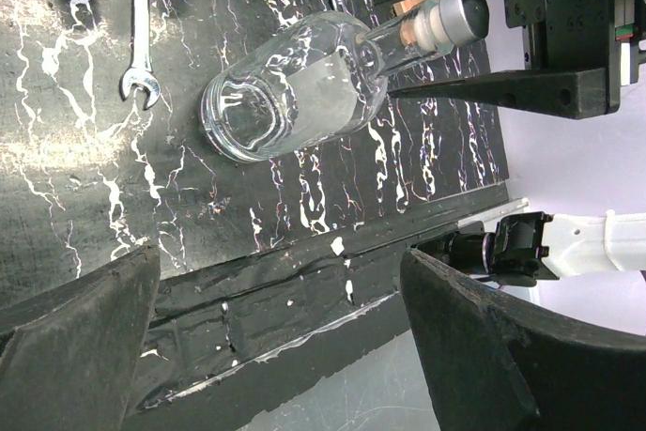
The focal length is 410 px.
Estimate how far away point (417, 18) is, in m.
0.23
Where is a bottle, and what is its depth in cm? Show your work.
Position in the image: (299, 95)
Edge pixels: (311, 15), (376, 112)
Span in pixels = sqrt((376 - 311)^2 + (112 - 15)^2) = 117 px
True span: about 8.3 cm
Depth = focal length * true span / span in pixels = 410 * 8.3 / 117 = 29.1 cm
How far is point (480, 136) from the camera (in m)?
0.72
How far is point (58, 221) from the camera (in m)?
0.30
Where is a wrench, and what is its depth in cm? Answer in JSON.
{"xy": [138, 78], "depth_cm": 34.3}
